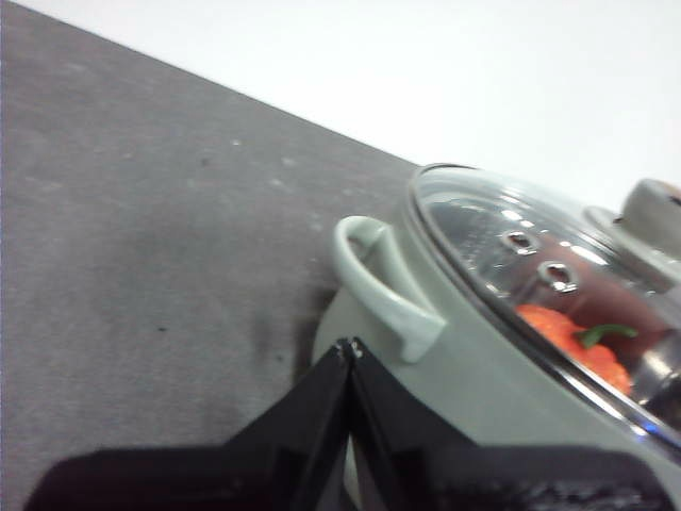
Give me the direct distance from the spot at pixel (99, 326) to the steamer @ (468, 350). ~20.7cm.
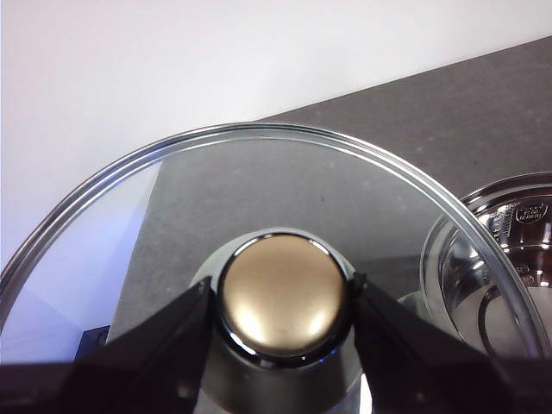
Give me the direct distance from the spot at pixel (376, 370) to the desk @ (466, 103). ~71.9cm.
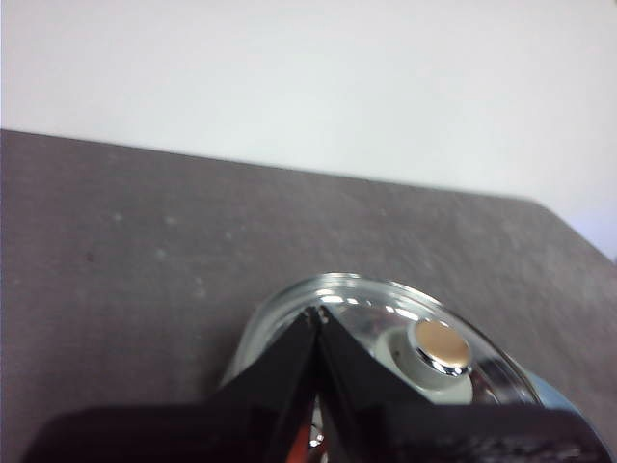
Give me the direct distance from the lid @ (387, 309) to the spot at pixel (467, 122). ~60.5cm.
